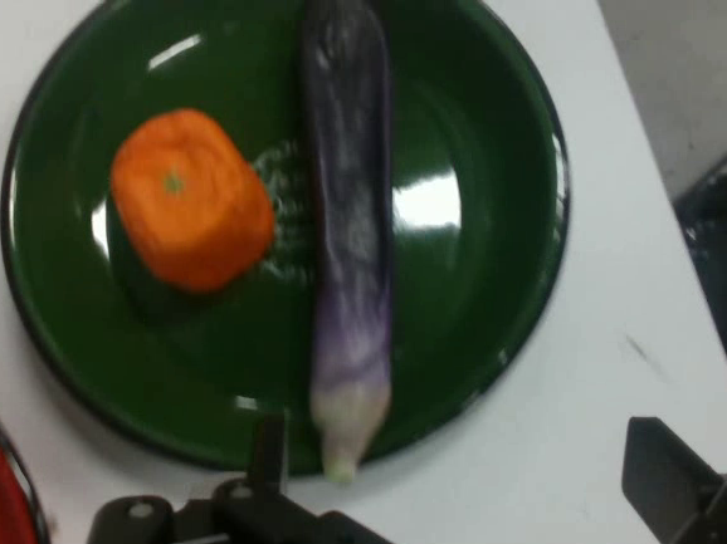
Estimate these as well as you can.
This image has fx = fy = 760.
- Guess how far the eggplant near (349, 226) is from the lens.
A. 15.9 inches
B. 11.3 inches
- B
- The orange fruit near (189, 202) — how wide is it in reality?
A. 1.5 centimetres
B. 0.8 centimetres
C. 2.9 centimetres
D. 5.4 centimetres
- D
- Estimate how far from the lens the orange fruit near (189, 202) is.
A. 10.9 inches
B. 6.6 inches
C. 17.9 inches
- A
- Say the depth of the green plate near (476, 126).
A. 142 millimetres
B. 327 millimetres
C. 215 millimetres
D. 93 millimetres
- B
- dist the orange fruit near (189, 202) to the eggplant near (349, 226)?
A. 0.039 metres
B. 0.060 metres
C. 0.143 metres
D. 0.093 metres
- B
